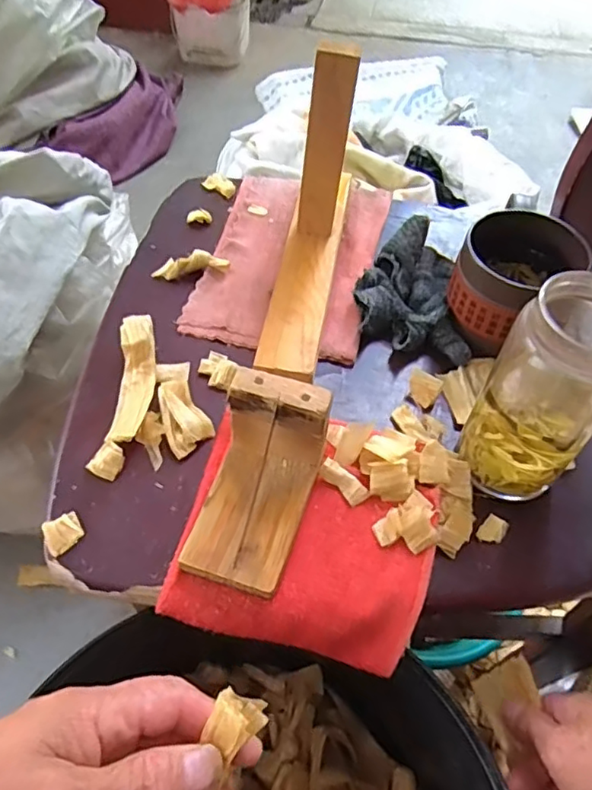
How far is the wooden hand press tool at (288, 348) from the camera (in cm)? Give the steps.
Edge pixels: (357, 52), (215, 581)
Physical span parallel to the image plane ≈ 36.4 cm
Span in the image = √((357 − 215)² + (581 − 52)²) = 548 px
Focal length ≈ 590 px
Distance = focal length × physical span / span in the image = 590 × 36.4 / 548 = 39.2 cm
